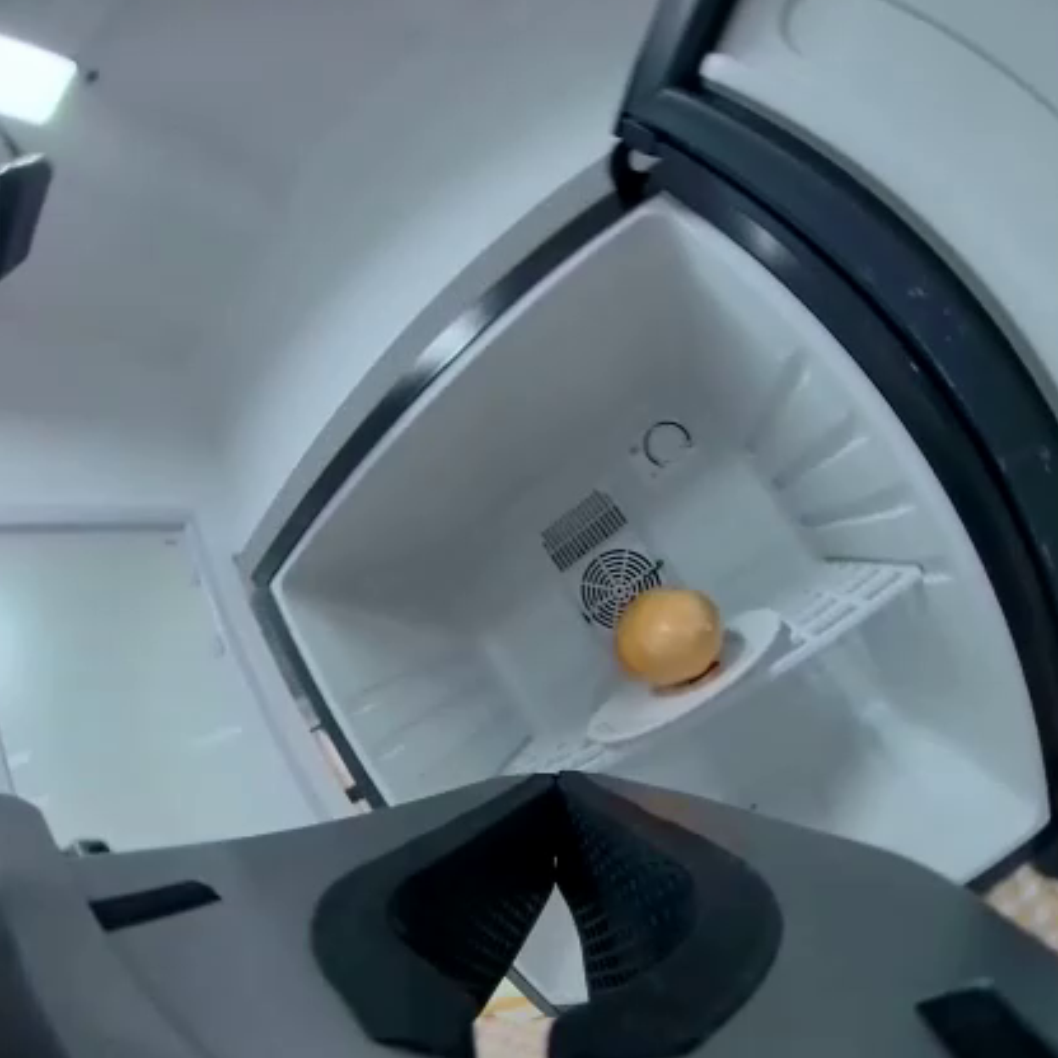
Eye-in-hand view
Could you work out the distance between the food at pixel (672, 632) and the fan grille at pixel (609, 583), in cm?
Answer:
16.5 centimeters
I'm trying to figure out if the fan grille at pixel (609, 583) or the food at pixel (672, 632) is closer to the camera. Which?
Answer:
the food
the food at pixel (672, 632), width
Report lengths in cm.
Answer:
6.8 centimeters
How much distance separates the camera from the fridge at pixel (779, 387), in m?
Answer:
0.196 meters
